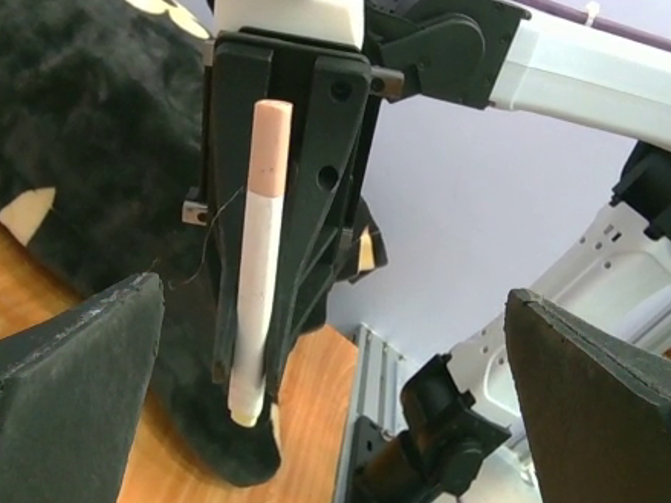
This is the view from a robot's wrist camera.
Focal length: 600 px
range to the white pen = 21 cm
